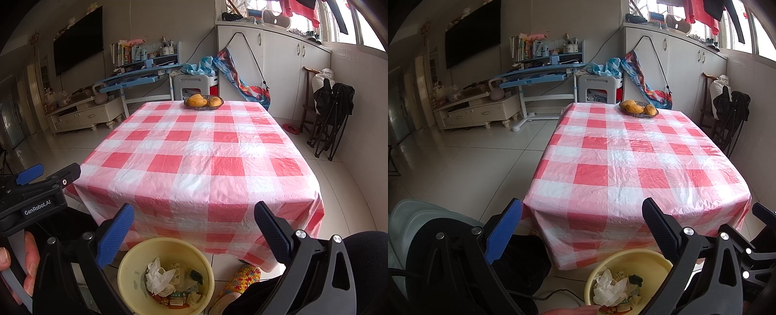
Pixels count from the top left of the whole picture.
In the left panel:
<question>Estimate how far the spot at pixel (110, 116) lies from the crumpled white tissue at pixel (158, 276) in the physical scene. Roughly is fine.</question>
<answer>162 cm</answer>
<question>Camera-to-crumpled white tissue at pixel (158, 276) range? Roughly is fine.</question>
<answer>Somewhere near 32 cm.</answer>
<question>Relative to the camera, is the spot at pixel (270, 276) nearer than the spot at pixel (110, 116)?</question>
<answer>Yep.</answer>
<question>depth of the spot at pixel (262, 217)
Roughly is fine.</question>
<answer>The depth is 10 cm.</answer>
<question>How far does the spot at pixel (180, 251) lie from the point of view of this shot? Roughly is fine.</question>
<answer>Estimated at 35 cm.</answer>
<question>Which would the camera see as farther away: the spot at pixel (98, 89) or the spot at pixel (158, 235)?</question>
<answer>My answer is the spot at pixel (98, 89).</answer>
